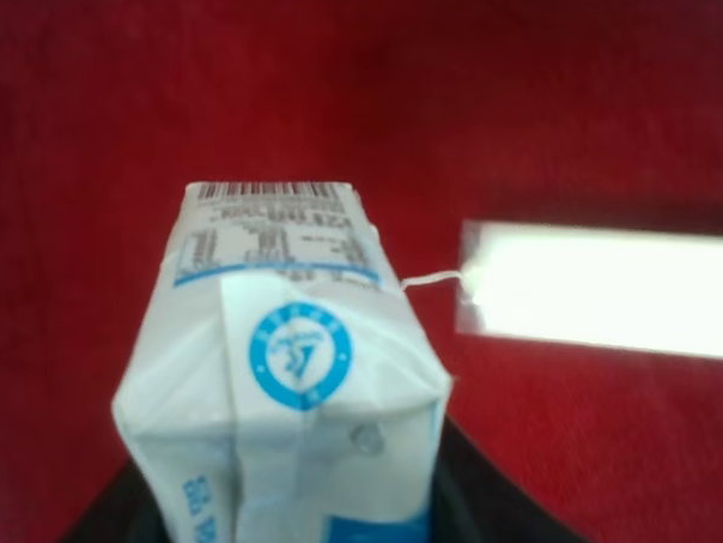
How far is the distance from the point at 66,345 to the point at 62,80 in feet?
0.407

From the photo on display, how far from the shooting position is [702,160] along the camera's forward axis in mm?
334

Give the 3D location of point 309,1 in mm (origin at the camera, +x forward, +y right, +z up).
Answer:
(346, -24, 125)

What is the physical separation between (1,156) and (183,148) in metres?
0.086

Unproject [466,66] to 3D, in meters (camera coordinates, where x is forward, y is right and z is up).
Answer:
(0.343, 0.049, 0.095)

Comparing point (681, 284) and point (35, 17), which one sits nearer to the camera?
point (681, 284)

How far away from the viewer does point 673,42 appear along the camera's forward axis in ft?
1.112

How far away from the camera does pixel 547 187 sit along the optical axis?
1.106ft

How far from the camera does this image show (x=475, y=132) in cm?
34.1

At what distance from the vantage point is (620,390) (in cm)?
33.0

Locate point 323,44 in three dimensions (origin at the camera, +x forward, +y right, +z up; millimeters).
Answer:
(346, -18, 105)

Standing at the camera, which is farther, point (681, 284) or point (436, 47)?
point (436, 47)

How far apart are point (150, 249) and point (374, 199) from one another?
0.107 m

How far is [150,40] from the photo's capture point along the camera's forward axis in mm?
350

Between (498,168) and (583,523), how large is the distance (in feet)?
0.535

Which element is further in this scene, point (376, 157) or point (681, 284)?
point (376, 157)

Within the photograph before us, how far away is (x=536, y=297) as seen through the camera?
32.6 cm

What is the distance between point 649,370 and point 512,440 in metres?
0.068

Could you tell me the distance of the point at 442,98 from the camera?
0.343 metres

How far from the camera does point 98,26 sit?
35.1 centimetres

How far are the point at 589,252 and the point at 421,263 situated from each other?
73 millimetres
